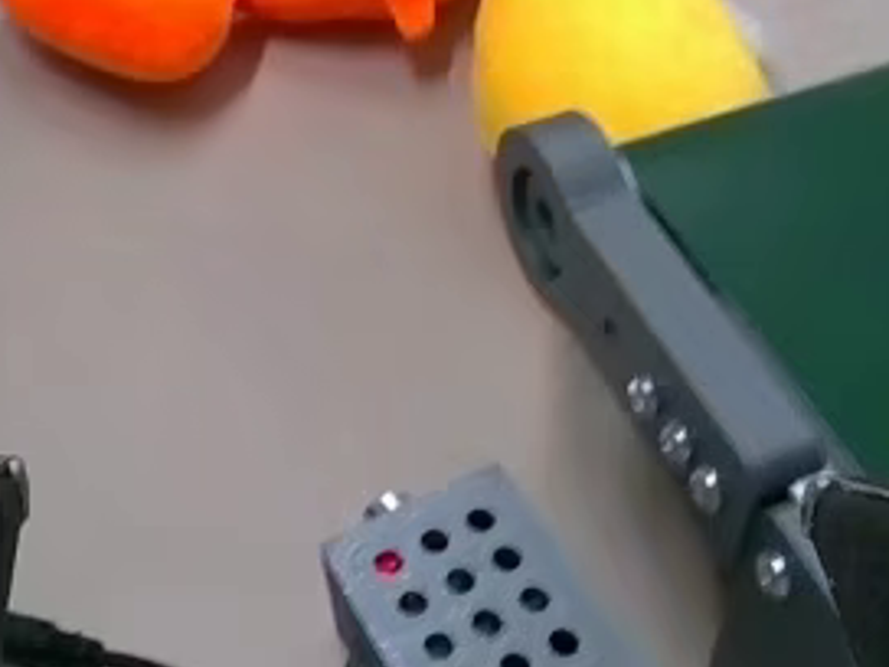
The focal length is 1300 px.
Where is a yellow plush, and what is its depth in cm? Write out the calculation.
Location: (609, 27)
Edges: (476, 45), (737, 32)
Size in pixels = sqrt((737 - 476)^2 + (45 - 32)^2) = 261 px
Real size ≈ 6.3 cm
Depth = focal length * real size / size in pixels = 1300 * 6.3 / 261 = 31.4 cm
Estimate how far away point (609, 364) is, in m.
0.237
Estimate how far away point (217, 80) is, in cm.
36.8
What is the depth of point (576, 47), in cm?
30.5
